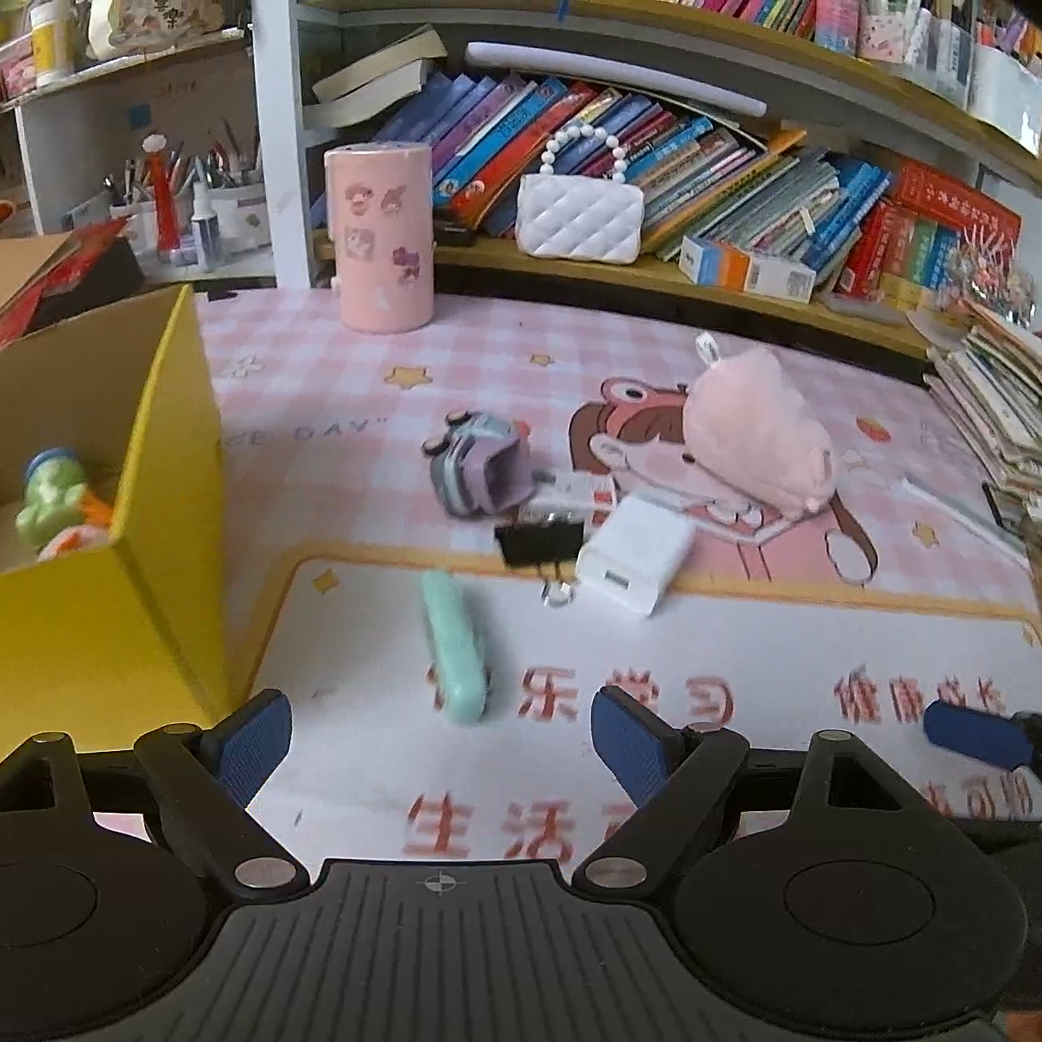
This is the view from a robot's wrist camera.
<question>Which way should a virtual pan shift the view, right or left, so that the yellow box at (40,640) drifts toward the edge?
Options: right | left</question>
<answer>right</answer>
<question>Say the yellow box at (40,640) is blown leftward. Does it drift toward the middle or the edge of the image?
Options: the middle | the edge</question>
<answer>the edge</answer>
